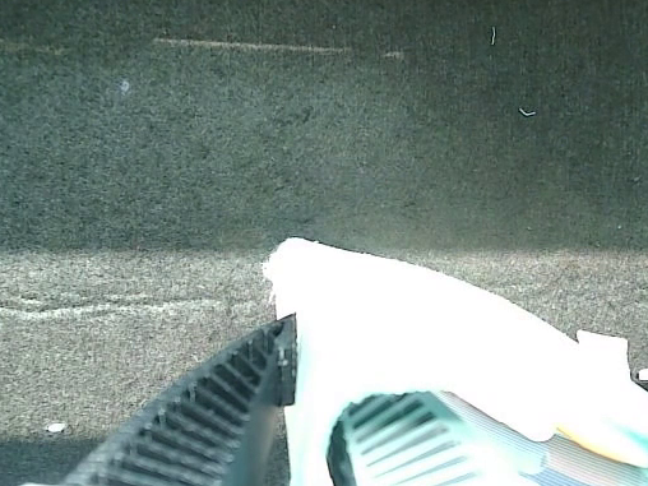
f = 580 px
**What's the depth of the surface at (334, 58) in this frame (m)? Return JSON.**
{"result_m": 0.204}

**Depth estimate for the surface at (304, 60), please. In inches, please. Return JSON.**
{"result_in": 8.0}

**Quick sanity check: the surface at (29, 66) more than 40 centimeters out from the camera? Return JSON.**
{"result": false}

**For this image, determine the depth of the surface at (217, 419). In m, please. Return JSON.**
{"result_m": 0.098}

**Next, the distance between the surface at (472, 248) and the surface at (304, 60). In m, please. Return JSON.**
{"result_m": 0.095}

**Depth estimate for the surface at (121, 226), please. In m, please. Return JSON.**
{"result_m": 0.216}

